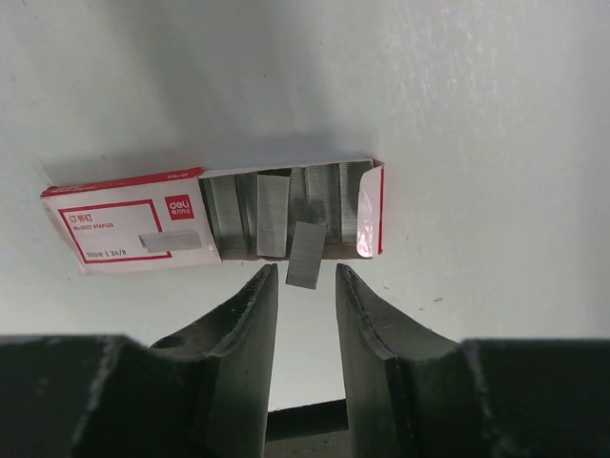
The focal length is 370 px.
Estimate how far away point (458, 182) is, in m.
0.145
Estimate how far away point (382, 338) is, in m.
0.078
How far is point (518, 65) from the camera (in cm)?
12.4
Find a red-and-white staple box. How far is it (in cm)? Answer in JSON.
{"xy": [129, 229], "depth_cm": 15.3}
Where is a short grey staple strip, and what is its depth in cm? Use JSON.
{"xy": [305, 250], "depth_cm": 14.5}
